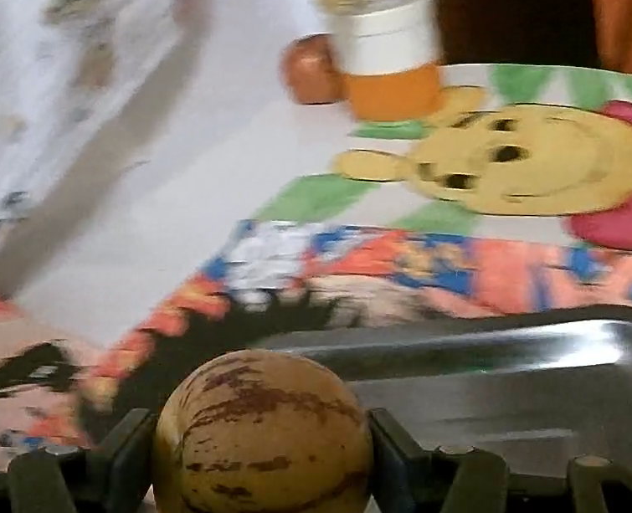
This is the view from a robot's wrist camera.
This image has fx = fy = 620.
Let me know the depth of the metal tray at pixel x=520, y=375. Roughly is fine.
It's roughly 24 centimetres from the lens.
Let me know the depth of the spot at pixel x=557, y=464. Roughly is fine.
It's roughly 20 centimetres from the lens.
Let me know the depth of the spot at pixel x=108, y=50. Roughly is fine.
It's roughly 39 centimetres from the lens.
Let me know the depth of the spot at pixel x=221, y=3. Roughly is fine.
It's roughly 50 centimetres from the lens.
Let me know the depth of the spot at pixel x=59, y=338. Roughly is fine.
It's roughly 34 centimetres from the lens.
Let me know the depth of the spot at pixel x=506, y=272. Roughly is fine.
It's roughly 28 centimetres from the lens.
